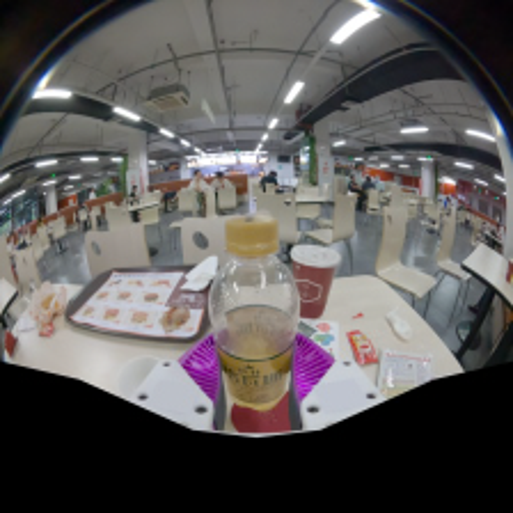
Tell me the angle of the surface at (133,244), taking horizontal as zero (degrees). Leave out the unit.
74
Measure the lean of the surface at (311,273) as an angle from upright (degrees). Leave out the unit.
0
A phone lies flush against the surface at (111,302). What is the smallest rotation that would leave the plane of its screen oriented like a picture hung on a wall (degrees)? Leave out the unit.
90
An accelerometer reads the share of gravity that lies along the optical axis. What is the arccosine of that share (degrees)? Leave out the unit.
66
